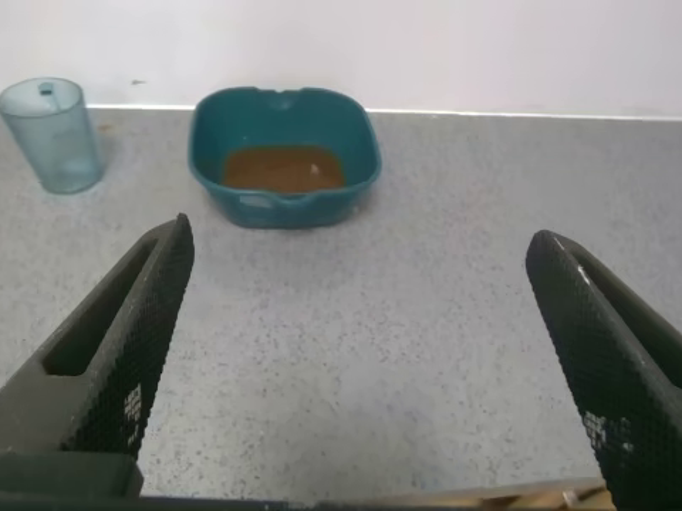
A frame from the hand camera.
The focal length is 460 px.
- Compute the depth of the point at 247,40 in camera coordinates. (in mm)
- Roughly 632 millimetres.
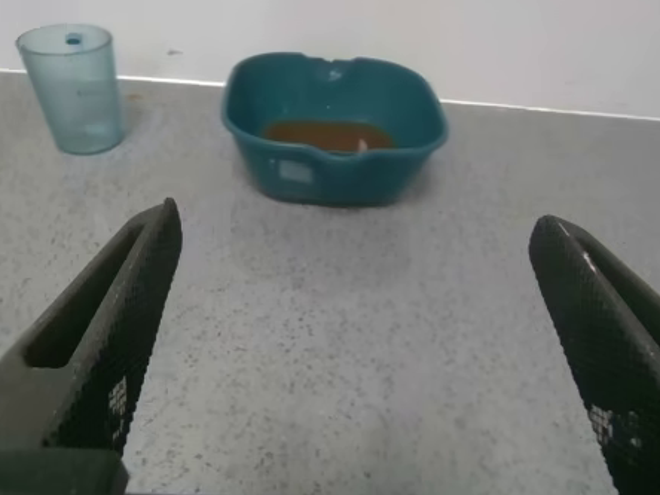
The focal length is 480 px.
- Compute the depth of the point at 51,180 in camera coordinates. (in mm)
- Roughly 463 millimetres.
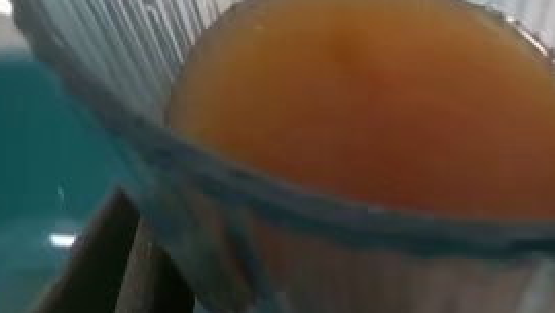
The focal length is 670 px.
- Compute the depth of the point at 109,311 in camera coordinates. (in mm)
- Roughly 86 millimetres.
